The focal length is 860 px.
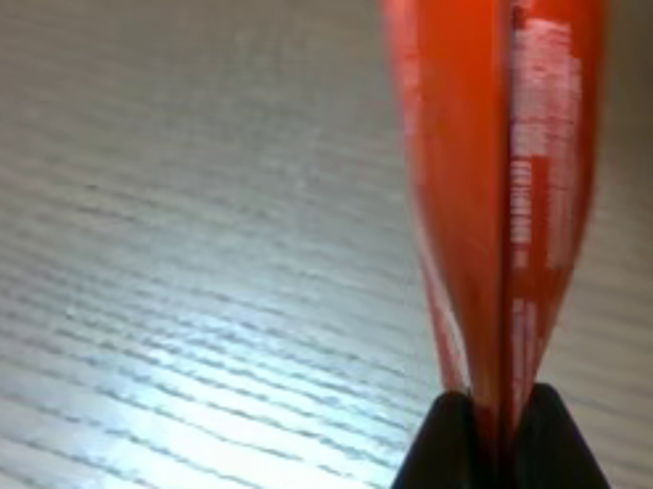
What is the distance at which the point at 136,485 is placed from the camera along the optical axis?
0.22 metres

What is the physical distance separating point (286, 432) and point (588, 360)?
0.236 ft

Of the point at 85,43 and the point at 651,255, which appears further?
the point at 85,43

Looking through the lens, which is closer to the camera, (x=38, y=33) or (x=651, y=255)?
(x=651, y=255)

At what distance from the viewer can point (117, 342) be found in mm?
217

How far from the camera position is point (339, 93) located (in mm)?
198

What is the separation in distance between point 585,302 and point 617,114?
0.142 ft

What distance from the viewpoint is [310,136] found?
20.0 centimetres

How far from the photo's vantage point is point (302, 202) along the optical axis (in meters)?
0.20

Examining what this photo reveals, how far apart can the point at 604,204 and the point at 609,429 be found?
5.1cm

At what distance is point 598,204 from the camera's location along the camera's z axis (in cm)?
18.7

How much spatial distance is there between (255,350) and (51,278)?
52 mm

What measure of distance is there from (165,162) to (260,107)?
2.6 cm

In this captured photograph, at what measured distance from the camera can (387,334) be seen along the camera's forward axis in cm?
20.2

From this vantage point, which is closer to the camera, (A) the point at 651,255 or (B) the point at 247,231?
(A) the point at 651,255

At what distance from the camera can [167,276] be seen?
0.697ft

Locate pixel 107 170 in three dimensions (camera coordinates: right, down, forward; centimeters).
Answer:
(-5.0, -1.8, 21.3)

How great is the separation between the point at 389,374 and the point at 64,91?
3.98 inches

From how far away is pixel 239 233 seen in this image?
0.680ft

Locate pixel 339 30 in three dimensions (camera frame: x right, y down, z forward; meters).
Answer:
(0.003, -0.049, 0.196)

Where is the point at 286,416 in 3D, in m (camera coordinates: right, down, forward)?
(-0.008, 0.039, 0.210)
